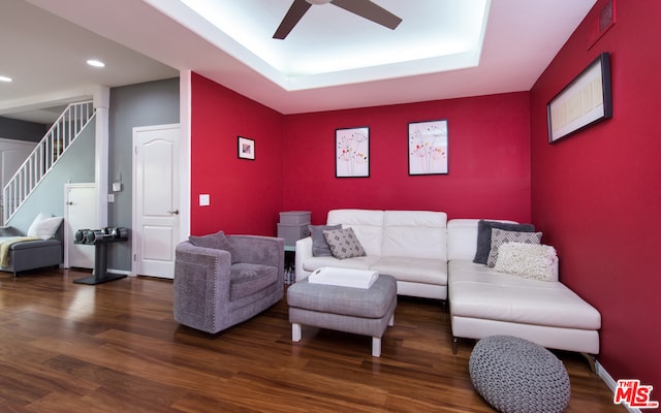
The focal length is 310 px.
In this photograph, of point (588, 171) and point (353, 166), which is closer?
point (588, 171)

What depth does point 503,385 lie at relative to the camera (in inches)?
63.6

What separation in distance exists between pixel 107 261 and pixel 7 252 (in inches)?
51.0

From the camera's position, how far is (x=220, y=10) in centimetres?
271

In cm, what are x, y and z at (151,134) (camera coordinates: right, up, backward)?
(-247, 99, -430)

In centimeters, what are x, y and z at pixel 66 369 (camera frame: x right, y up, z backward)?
(-175, -108, -207)

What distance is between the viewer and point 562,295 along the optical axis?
2227 millimetres

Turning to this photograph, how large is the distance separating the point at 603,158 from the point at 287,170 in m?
3.96

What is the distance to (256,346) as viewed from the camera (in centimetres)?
240

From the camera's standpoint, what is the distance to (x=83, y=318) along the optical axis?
2928mm

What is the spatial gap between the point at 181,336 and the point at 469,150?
3857mm

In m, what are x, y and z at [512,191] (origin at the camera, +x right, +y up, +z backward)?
(2.29, 0.19, -3.93)

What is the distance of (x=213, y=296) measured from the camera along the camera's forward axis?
2.49m

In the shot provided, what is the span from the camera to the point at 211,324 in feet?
8.16

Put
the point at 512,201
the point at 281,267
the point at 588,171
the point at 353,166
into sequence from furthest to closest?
the point at 353,166
the point at 512,201
the point at 281,267
the point at 588,171

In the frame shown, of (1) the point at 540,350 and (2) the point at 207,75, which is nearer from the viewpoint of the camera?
(1) the point at 540,350

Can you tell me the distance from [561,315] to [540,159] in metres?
2.00

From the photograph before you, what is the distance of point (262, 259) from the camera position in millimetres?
3289

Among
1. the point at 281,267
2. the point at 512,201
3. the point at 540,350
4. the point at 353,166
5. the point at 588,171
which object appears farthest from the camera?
the point at 353,166

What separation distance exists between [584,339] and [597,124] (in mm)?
1431

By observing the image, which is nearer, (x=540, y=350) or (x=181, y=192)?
(x=540, y=350)

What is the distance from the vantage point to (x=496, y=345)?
5.92 ft

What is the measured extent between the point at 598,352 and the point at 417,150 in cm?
292
